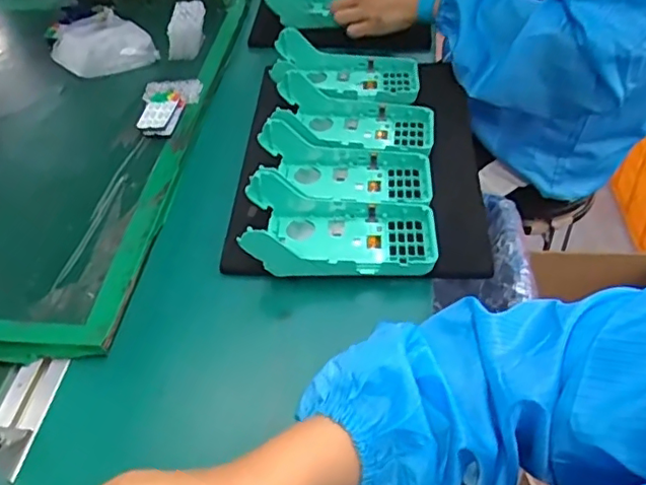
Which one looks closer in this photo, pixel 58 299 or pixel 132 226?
pixel 58 299

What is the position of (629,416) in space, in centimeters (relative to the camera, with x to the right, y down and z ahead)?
(14.9, 8.5, 28.9)

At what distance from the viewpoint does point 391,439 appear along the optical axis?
36.0 cm

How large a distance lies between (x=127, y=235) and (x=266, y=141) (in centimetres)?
16.6

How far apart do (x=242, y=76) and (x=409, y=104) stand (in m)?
0.241

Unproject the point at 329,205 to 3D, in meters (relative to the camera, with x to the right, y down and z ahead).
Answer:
(0.006, -0.035, 0.564)

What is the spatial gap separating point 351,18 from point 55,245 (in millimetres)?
453

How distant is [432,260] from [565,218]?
568 millimetres

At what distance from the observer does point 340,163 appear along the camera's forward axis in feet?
2.034

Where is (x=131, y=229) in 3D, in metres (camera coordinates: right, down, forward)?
(-0.185, -0.012, 0.569)

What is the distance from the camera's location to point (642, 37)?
2.027ft

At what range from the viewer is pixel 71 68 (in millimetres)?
766

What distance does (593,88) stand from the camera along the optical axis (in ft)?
2.164

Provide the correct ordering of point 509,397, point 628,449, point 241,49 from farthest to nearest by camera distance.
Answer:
1. point 241,49
2. point 509,397
3. point 628,449

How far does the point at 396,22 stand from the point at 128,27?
0.347m

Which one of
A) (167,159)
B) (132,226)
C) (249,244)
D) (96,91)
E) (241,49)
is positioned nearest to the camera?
(249,244)

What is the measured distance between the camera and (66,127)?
0.680 m

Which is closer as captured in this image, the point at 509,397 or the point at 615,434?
the point at 615,434

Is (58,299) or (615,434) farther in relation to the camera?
(58,299)

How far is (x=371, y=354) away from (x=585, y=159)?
0.619 meters

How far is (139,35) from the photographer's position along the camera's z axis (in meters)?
0.773

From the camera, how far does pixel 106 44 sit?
2.491 ft

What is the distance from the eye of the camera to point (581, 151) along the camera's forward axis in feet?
2.786
